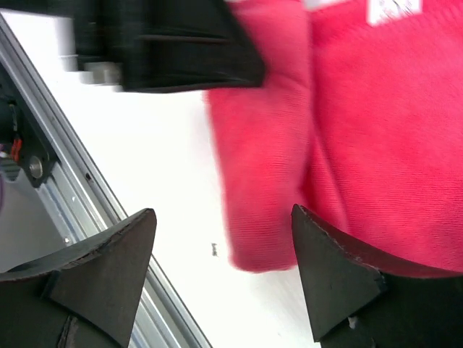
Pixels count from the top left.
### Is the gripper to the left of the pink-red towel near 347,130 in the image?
Yep.

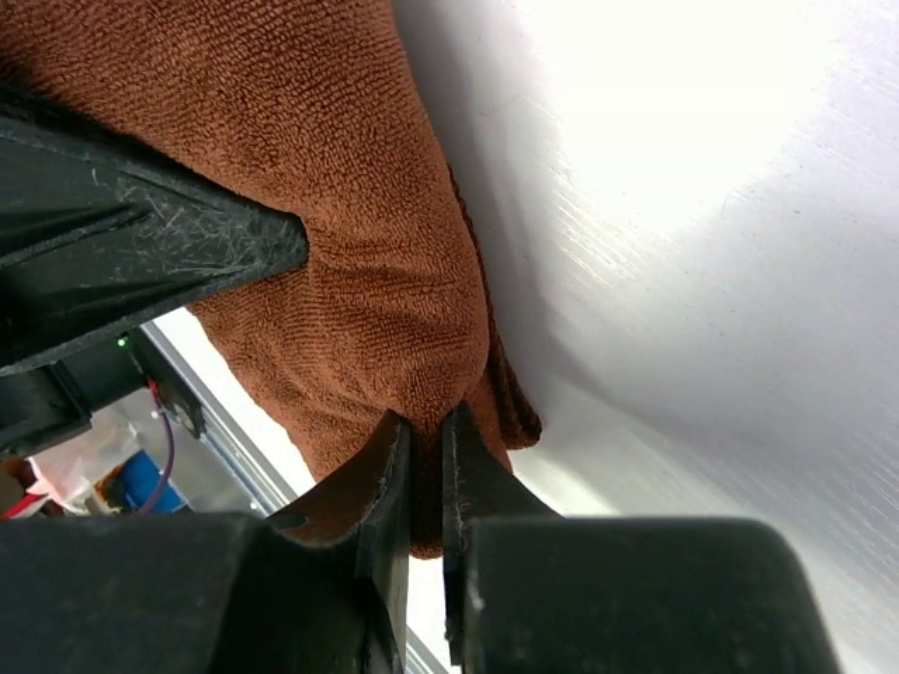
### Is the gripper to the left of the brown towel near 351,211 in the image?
Nope.

